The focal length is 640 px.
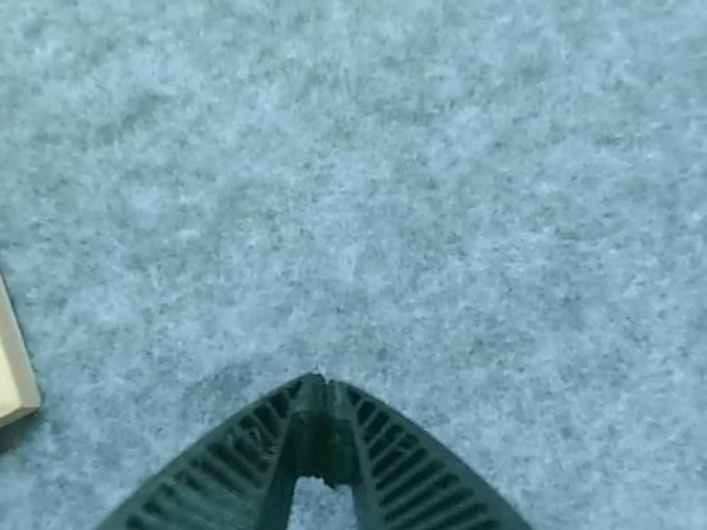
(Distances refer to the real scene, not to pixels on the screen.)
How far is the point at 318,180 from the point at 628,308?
7.3 cm

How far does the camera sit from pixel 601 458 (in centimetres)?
12.9

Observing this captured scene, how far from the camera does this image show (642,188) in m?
0.138

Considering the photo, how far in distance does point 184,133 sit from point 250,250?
0.111 feet

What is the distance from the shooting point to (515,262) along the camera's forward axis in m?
0.139

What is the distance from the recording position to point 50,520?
141 mm

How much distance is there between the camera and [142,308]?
0.483ft

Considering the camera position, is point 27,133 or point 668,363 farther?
point 27,133

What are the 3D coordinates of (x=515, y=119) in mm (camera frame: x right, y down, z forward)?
(37, -33, 144)

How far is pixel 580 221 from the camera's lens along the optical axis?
138 mm

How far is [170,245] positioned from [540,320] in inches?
3.36

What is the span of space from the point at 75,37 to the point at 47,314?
70 mm

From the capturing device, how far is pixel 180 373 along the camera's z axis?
143 mm

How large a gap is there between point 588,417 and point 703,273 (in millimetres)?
39

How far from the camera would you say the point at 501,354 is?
0.135 m

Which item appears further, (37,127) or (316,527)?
(37,127)

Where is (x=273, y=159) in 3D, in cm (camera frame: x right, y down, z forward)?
(-1.9, -2.5, 15.0)

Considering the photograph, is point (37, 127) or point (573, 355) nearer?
point (573, 355)

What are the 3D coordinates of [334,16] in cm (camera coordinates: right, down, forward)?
(-0.5, -6.0, 15.5)

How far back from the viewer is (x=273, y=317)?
14.3cm

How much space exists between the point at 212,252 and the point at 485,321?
0.209 ft
